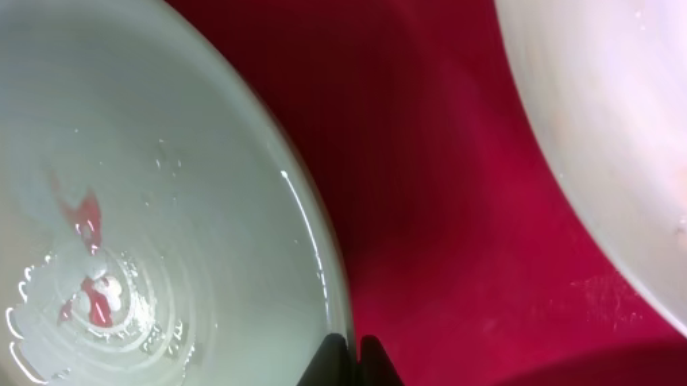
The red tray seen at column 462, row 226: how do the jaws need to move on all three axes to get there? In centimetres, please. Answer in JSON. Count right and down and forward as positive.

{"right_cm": 2.4, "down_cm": -2.6, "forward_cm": 1.1}

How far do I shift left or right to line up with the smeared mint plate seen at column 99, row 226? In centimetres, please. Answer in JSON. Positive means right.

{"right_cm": -7.2}

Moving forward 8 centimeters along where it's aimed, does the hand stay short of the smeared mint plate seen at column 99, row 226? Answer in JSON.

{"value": false}

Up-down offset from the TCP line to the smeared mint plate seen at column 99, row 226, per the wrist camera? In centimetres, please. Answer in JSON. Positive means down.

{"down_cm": -1.1}

